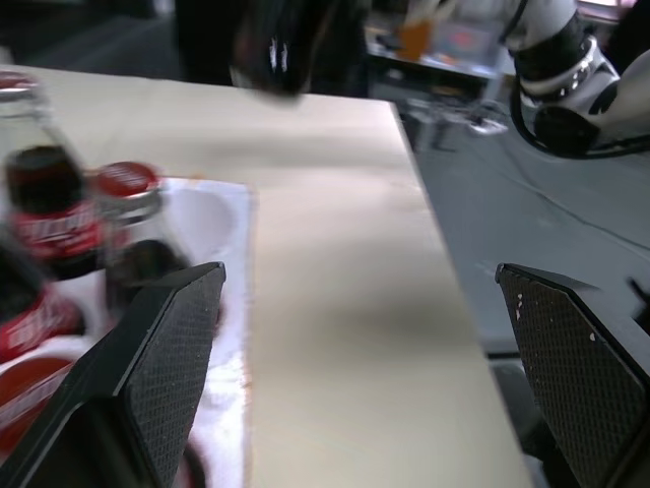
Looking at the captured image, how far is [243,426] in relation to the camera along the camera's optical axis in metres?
0.180

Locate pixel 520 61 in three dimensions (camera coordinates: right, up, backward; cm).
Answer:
(16.9, 16.0, -34.5)

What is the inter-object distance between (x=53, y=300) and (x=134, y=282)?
0.200ft

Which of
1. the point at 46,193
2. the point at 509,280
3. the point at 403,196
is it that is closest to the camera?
the point at 509,280

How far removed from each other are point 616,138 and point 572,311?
33.8 cm

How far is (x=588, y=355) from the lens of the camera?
6.8 cm

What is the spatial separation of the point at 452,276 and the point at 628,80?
21.4 centimetres

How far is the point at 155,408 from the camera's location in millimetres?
64

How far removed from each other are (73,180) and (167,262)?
0.109 meters

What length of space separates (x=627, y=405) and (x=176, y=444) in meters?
0.073

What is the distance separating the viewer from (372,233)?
433mm

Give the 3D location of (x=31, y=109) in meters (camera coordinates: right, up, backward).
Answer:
(-0.159, 0.074, -0.214)

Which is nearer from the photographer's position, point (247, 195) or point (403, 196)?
point (247, 195)

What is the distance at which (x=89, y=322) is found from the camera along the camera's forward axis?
0.231 metres

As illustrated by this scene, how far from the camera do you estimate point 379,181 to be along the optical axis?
0.513 m

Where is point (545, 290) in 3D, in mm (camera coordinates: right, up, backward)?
(45, -9, -81)

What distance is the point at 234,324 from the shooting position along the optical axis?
0.218 metres

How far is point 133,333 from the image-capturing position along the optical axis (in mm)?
64

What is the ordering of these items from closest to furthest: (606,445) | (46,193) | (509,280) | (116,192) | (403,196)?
1. (606,445)
2. (509,280)
3. (116,192)
4. (46,193)
5. (403,196)

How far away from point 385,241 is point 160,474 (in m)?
0.375

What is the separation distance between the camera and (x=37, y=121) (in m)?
0.220

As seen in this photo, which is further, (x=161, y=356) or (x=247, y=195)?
(x=247, y=195)

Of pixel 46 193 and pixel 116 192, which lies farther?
pixel 46 193
